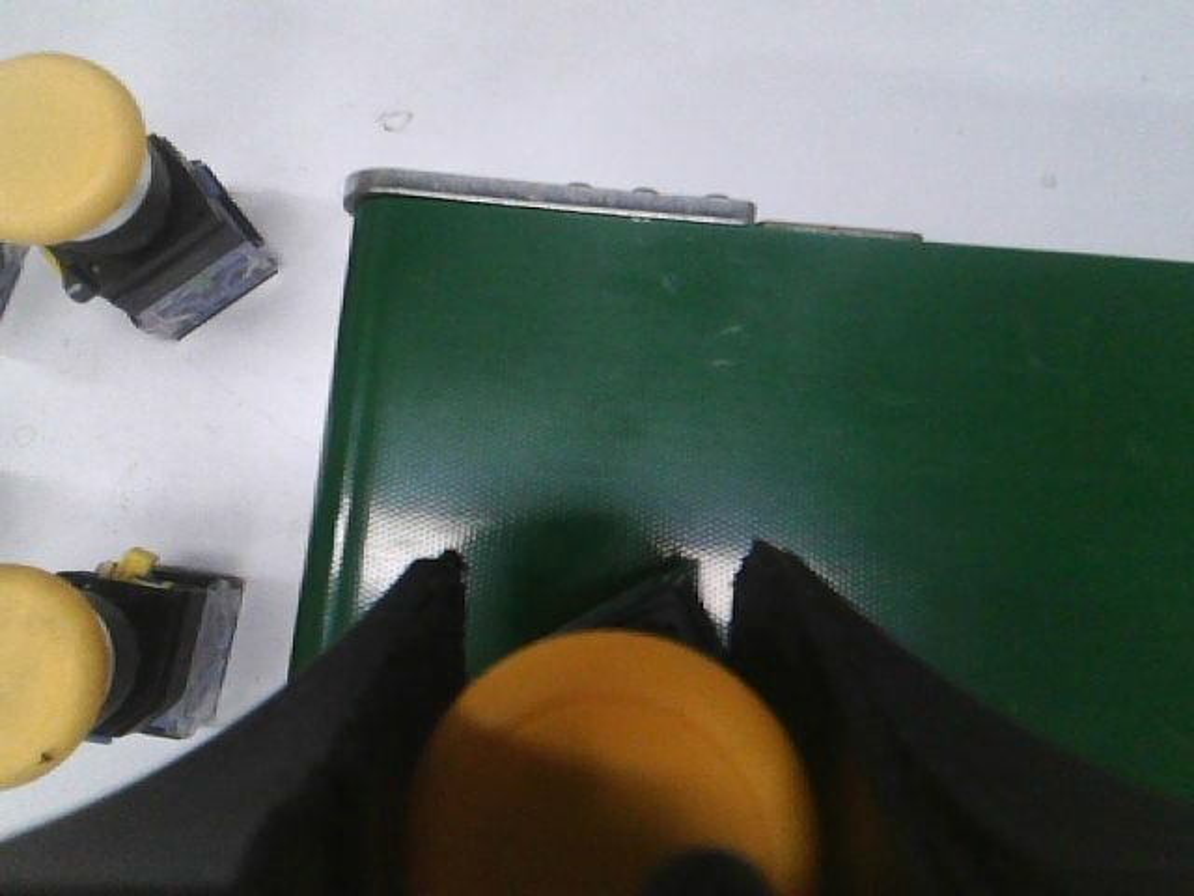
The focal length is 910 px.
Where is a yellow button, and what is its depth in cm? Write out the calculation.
Position in the image: (71, 129)
Edge pixels: (73, 56), (73, 238)
Apparent size = 238 − 56 = 182 px
Real size ≈ 3.5 cm
Distance = focal length × real size / apparent size = 910 × 3.5 / 182 = 17.5 cm
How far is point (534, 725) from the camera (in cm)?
9.2
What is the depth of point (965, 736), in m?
0.077
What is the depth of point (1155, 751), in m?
0.163
